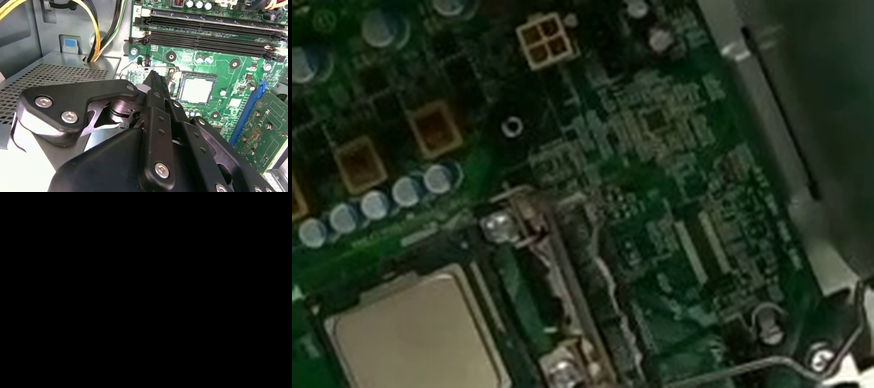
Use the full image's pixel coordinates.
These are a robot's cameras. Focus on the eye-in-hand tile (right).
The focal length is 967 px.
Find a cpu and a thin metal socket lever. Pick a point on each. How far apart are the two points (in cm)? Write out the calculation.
Cpu: at (414, 349), depth ≈ 21.0 cm
Thin metal socket lever: at (753, 369), depth ≈ 21.9 cm
Difference across the image ≈ 7.5 cm
Depth difference = 21.9 - 21.0 = 0.9 cm
Straight-line distance = sqrt(difference across the image^2 + depth difference^2) = sqrt(7.5^2 + 0.9^2) = 7.6 cm
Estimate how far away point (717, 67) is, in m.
0.222
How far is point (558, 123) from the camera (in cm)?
21.9
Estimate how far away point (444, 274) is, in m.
0.210
